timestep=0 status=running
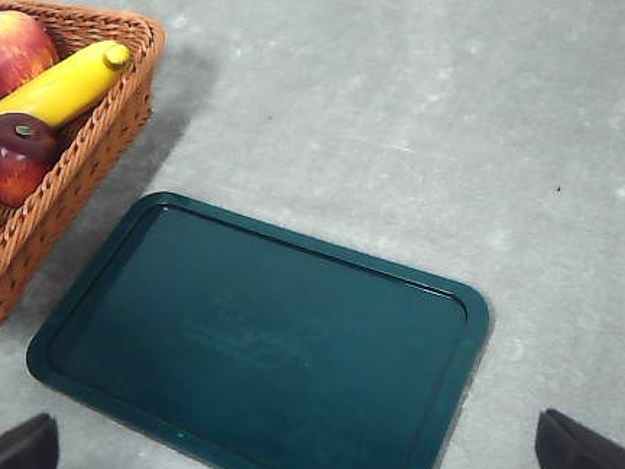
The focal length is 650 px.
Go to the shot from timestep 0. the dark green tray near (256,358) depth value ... 15.9 inches
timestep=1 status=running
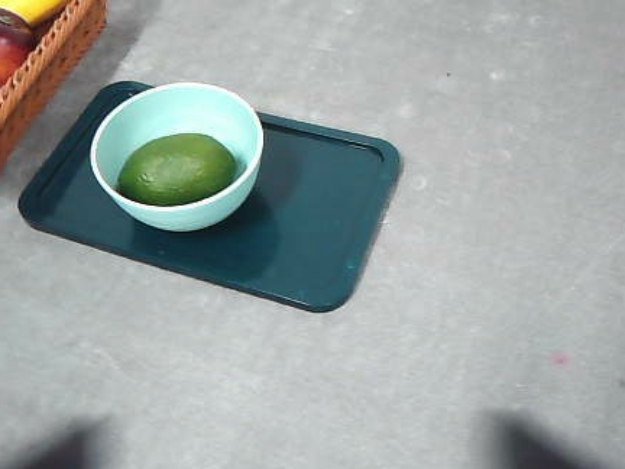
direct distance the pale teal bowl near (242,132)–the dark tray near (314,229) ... 3.5 inches
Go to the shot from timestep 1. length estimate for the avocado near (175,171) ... 3.3 inches
